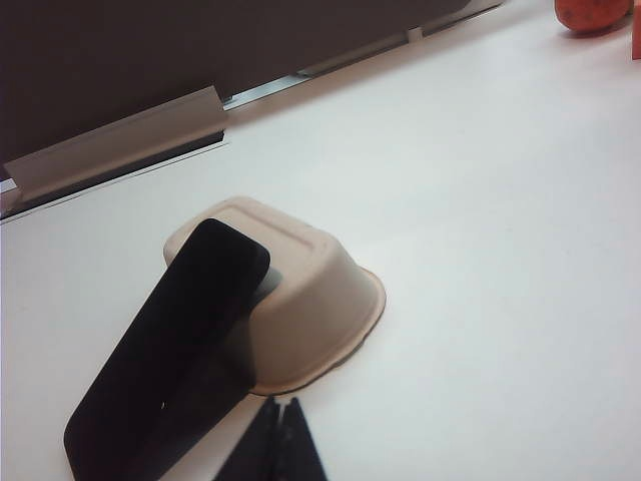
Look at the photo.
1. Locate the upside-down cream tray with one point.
(301, 300)
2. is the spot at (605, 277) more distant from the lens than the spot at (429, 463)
yes
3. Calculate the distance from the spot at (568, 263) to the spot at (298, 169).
29.5 cm
